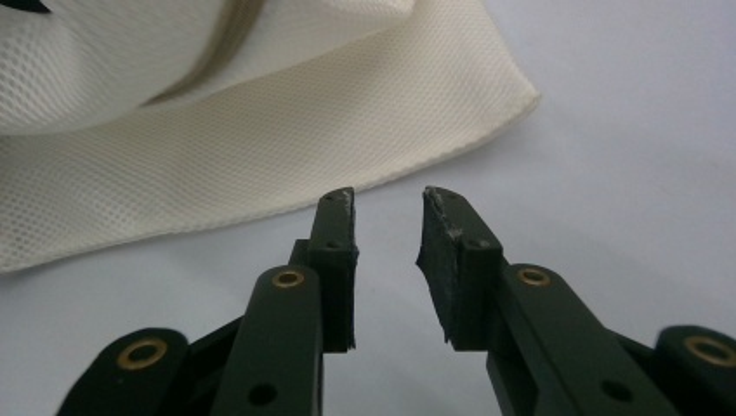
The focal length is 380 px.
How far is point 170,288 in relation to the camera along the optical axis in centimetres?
19.7

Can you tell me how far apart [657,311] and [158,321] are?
8.67 inches

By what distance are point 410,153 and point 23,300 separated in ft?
0.79

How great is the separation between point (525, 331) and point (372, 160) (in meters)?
0.15

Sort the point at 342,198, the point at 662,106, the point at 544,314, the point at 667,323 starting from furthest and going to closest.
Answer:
1. the point at 662,106
2. the point at 667,323
3. the point at 342,198
4. the point at 544,314

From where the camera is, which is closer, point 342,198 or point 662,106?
point 342,198

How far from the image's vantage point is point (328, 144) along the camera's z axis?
0.21 metres

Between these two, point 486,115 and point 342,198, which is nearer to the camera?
point 342,198

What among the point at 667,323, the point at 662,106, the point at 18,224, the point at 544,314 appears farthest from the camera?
the point at 18,224

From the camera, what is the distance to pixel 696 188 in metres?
0.16

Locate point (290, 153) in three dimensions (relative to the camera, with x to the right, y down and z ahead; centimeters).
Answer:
(-4.3, -3.2, 21.4)

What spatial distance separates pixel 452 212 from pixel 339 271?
0.03 m

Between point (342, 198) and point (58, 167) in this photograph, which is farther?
point (58, 167)

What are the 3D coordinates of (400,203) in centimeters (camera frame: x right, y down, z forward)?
(1.7, -0.3, 18.8)

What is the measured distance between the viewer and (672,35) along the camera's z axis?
0.654ft

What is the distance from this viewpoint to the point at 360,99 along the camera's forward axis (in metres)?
0.22

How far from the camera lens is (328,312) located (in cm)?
7.9

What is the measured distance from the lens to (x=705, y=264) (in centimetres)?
14.4

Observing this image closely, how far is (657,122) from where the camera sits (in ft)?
0.58

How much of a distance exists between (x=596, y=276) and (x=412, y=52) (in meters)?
0.15

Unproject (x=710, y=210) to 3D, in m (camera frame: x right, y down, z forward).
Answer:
(0.141, 0.001, 0.153)

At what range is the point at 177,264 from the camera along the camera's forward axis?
0.666 ft
